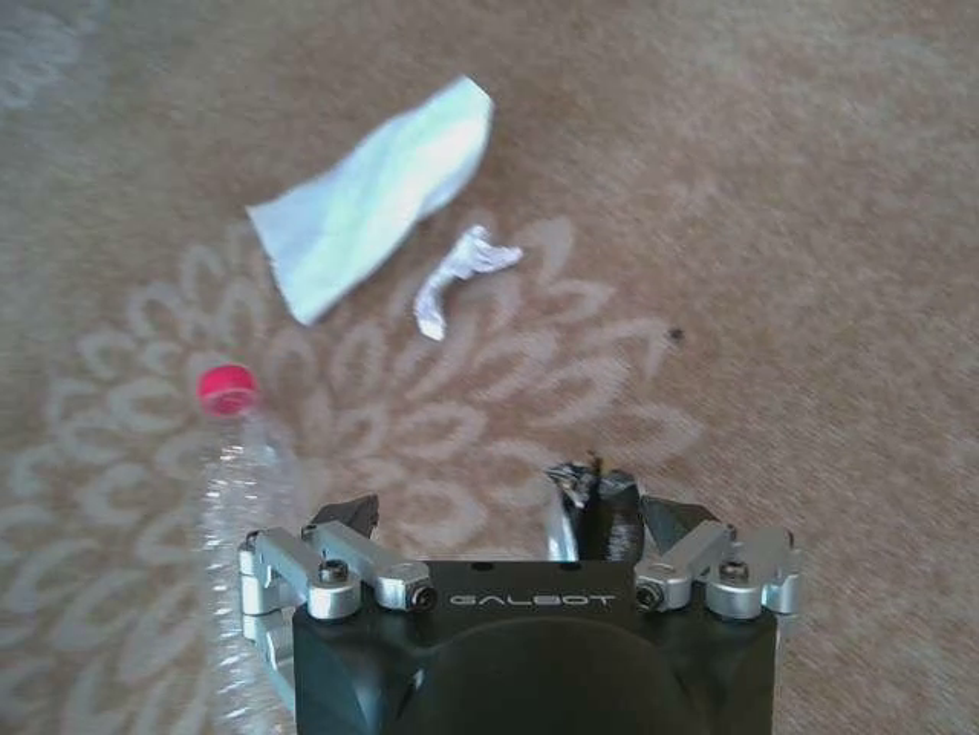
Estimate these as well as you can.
Question: Hey, how wide's the red cap @ (227, 391)? Say it as you would aloud.
Answer: Three centimetres.

Question: How far is the red cap @ (227, 391) from me, looking through this camera? Say it as you would aloud.
Answer: Thirty-four centimetres.

Question: Estimate the distance between the camera and the small crumpled scrap @ (467, 258). Say it as you would aloud.
Answer: Thirty-seven centimetres.

